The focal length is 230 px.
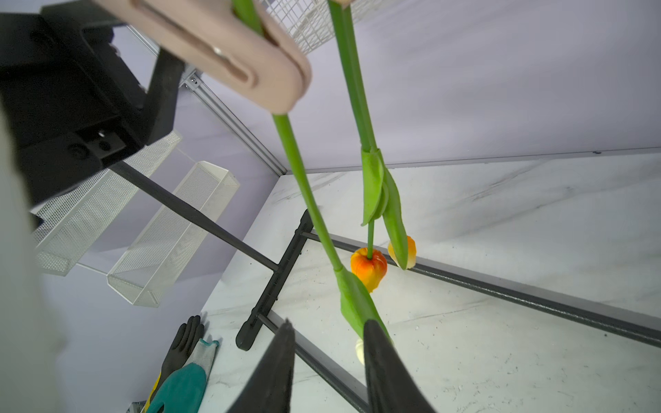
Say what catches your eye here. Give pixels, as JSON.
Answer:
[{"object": "pink pin", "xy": [229, 54]}]

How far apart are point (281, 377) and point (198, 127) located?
2.426 feet

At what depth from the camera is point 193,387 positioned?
47.4 cm

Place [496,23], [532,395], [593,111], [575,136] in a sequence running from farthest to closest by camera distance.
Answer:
[575,136] → [593,111] → [496,23] → [532,395]

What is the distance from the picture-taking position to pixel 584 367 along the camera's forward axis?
22.1cm

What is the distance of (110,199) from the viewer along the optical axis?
0.474 m

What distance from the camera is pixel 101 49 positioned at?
115 mm

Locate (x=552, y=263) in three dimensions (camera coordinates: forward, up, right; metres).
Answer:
(0.275, -0.069, 0.269)

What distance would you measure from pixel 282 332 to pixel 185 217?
36.6cm

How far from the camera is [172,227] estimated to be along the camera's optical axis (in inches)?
23.61

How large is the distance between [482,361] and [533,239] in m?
0.158

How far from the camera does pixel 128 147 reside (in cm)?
14.4

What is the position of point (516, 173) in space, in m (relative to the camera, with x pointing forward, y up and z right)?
(0.355, 0.040, 0.292)

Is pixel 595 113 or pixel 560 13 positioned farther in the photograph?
pixel 595 113

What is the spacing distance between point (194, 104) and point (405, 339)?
73.3 centimetres

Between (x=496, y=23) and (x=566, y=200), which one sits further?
(x=566, y=200)

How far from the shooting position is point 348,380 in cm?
33.3

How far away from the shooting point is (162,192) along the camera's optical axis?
352mm
